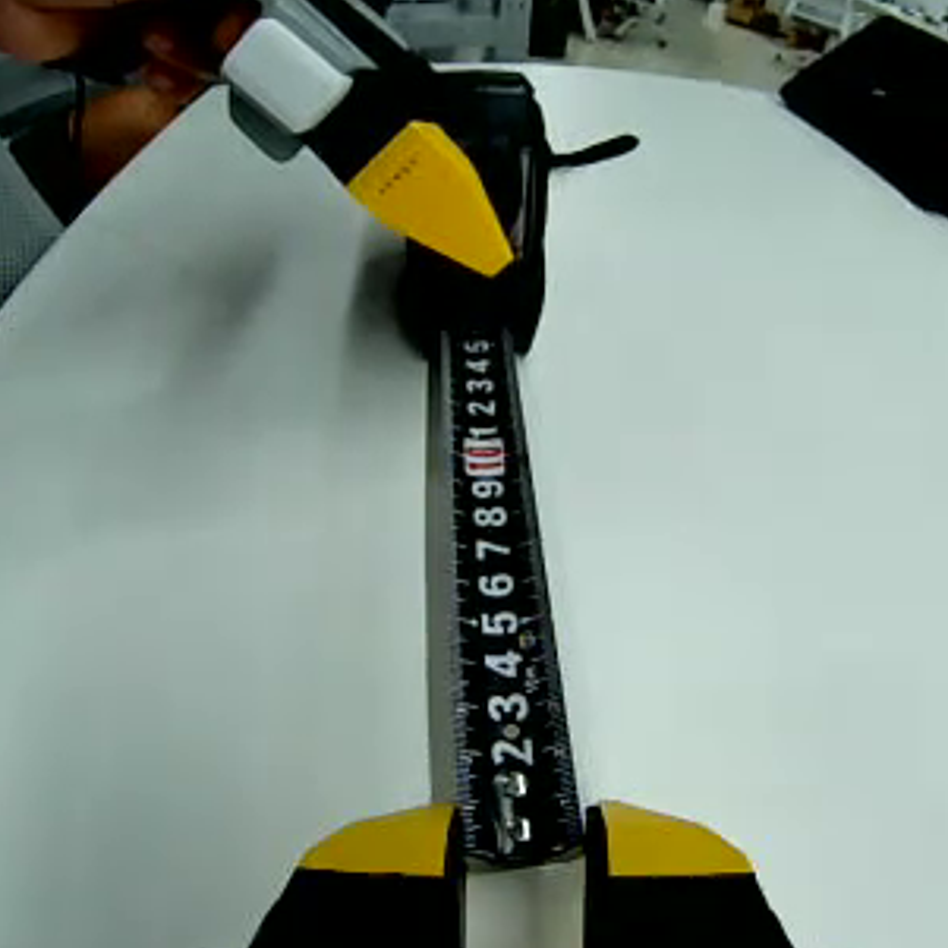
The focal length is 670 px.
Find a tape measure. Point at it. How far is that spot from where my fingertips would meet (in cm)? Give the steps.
Where the fingertips would meet: at (547, 783), depth ~ 12.5 cm
Tape measure: at (508, 716), depth ~ 12.3 cm
Ahead = object depth - fingertip depth = 12.3 - 12.5 = -0.2 cm
Right of the fingertips ~ -0.8 cm
Down from the fingertips ~ -1.6 cm
Straight-line distance = sqrt(ahead**2 + right**2 + down**2) = sqrt((-0.2)**2 + (-0.8)**2 + (-1.6)**2) = 1.8 cm
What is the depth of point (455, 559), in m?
0.147
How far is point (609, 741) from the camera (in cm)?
14.5
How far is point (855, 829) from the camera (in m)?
0.132
